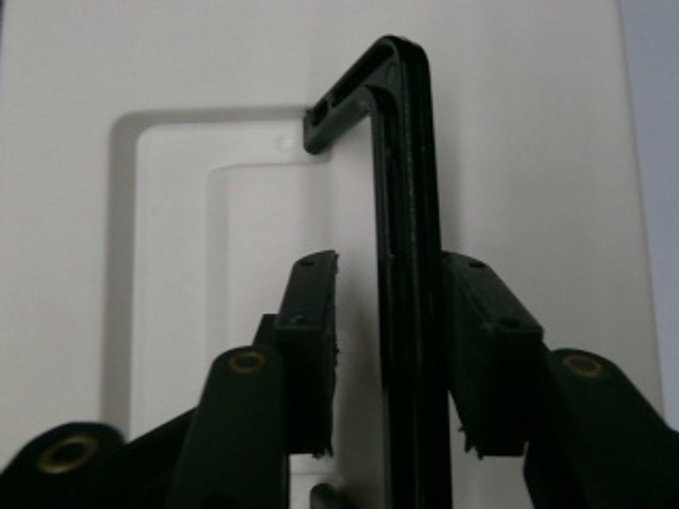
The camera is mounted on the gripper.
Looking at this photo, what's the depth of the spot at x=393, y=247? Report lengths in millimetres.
Its depth is about 90 millimetres.
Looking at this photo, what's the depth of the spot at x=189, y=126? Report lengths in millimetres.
Its depth is about 183 millimetres.
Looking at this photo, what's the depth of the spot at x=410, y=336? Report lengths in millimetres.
Its depth is about 85 millimetres.
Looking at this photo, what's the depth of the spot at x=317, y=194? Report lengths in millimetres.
Its depth is about 175 millimetres.
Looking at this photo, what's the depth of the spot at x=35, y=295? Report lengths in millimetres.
Its depth is about 176 millimetres.
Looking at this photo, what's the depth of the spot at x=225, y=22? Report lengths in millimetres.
Its depth is about 181 millimetres.
